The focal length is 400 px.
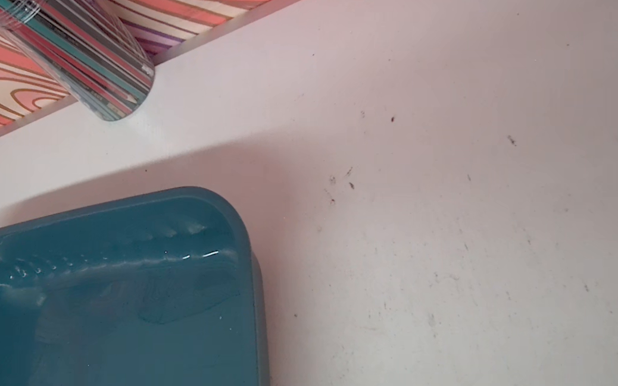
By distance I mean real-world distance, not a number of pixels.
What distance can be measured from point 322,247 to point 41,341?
0.883 feet

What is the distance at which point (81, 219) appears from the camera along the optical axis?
0.288 m

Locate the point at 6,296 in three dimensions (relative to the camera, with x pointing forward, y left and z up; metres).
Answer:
(0.345, 0.310, -0.099)

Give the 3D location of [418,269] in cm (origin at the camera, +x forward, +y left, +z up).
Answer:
(27.9, -6.4, -4.6)

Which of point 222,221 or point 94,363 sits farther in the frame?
point 94,363

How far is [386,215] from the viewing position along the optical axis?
0.297 m

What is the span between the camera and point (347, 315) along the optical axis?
10.83 inches

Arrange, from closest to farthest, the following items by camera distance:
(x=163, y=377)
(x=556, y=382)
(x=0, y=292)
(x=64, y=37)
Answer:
(x=556, y=382), (x=163, y=377), (x=64, y=37), (x=0, y=292)

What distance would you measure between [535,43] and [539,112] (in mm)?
50

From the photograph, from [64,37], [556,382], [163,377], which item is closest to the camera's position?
[556,382]

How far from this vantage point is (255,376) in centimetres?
21.1

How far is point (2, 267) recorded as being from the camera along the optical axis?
1.099ft

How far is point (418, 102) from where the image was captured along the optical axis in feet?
1.066

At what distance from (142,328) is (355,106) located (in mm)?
239

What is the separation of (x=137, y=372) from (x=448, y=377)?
216 mm

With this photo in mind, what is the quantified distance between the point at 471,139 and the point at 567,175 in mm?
53

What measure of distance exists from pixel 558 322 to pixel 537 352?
1.9 cm

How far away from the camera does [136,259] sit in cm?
32.5

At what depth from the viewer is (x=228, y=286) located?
30.0 centimetres

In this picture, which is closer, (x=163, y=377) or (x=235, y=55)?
(x=163, y=377)

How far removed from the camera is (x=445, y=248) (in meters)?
0.280

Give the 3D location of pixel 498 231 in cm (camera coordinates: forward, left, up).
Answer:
(27.8, -10.8, -2.3)

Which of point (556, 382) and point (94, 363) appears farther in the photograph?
point (94, 363)
